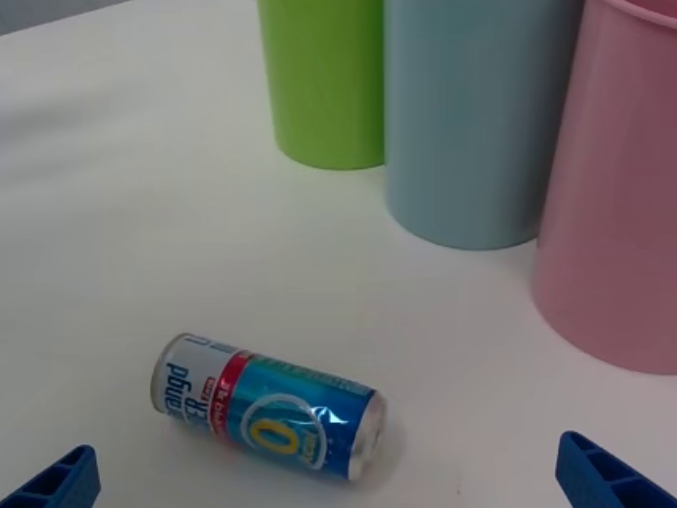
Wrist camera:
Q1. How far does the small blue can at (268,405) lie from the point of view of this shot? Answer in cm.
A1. 34.6

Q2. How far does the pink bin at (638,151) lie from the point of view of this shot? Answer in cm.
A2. 32.0

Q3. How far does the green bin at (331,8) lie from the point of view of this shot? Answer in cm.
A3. 49.4

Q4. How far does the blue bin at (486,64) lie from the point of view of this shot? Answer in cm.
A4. 39.7

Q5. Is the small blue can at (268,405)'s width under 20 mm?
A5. No

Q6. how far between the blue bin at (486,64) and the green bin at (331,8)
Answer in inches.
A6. 6.2

